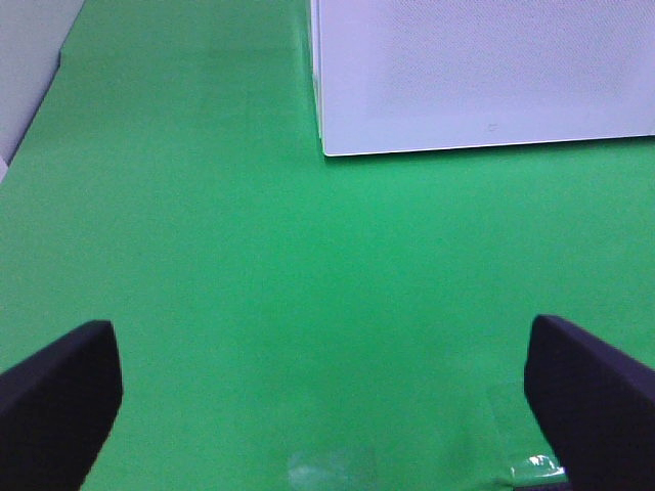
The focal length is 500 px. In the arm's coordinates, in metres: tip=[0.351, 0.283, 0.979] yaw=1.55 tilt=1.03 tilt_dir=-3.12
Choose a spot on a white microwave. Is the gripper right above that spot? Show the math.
White microwave: at (481, 72)
Where the gripper would land: below the picture
Offset right in the picture ≈ 0.136 m
Offset up in the picture ≈ 0.346 m
Picture right, in the arm's axes = (cos(yaw), sin(yaw)) = (cos(1.55), sin(1.55)) = (0.021, 1.000)
Picture up, in the arm's axes = (-sin(yaw), cos(yaw)) = (-1.000, 0.021)
Move = offset right × picture right + offset up × picture up = 0.136 × (0.021, 1.000) + 0.346 × (-1.000, 0.021) = (-0.343, 0.143) m
Goal = tip + move = (0.351, 0.283) + (-0.343, 0.143) = (0.008, 0.426) m
Length of the move = √((-0.343)² + 0.143²) = 0.372 m
Lined up (within 0.02 m)? 0.372 ≥ 0.02, so no
